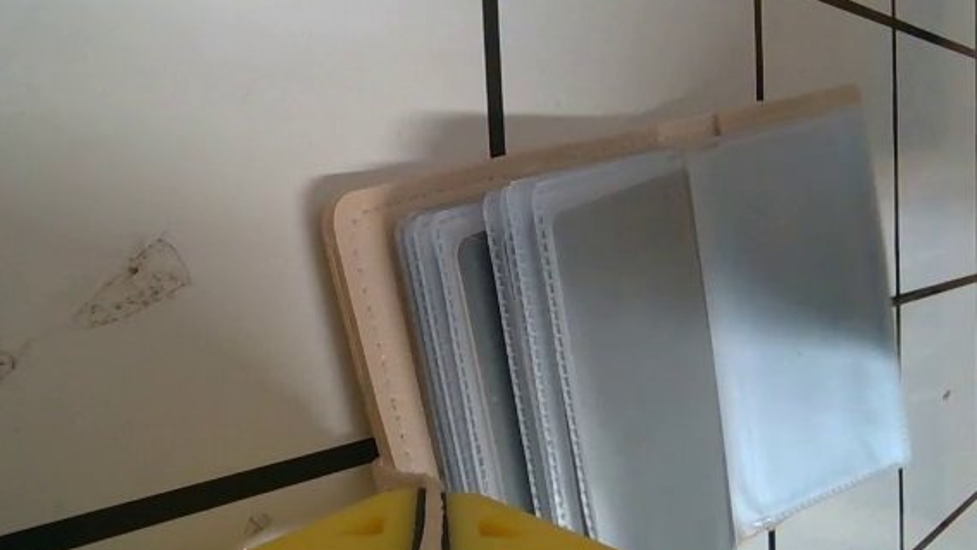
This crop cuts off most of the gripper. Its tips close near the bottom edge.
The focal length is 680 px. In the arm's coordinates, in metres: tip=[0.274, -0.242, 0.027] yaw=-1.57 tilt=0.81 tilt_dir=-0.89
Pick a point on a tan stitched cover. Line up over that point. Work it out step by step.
Tan stitched cover: pixel (362, 307)
Spot straight below the gripper: (357, 492)
Offset right in the image ≈ -0.002 m
Offset up in the image ≈ 0.029 m
Image right, in the arm's axes = (cos(yaw), sin(yaw)) = (cos(-1.57), sin(-1.57)) = (0.001, -1.000)
Image up, in the arm's axes = (-sin(yaw), cos(yaw)) = (1.000, 0.001)
Move = offset right × image right + offset up × image up = -0.002 × (0.001, -1.000) + 0.029 × (1.000, 0.001) = (0.029, 0.002) m
New position = tip + move = (0.274, -0.242) + (0.029, 0.002) = (0.303, -0.240) m
Distance to move = √(0.029² + 0.002²) = 0.029 m
Already lined up (within 0.02 m)? 0.029 ≥ 0.02, so no
